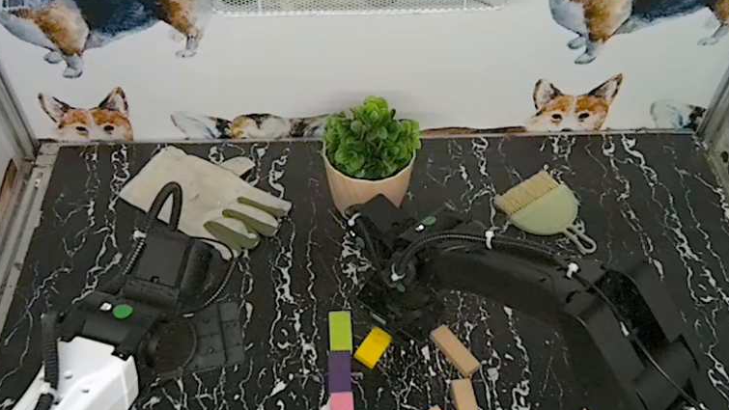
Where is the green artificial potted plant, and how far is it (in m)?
(372, 140), 1.028 m
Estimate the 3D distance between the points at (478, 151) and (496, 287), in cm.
59.3
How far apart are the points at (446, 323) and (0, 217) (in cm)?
75.3
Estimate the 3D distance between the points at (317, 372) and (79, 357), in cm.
46.4
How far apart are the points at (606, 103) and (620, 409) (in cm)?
78.0
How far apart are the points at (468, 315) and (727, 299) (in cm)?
37.5
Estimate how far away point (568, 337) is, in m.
0.571
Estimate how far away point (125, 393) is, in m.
0.552
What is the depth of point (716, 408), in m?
0.935
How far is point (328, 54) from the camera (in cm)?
115.1
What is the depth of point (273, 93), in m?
1.209
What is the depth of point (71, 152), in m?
1.243
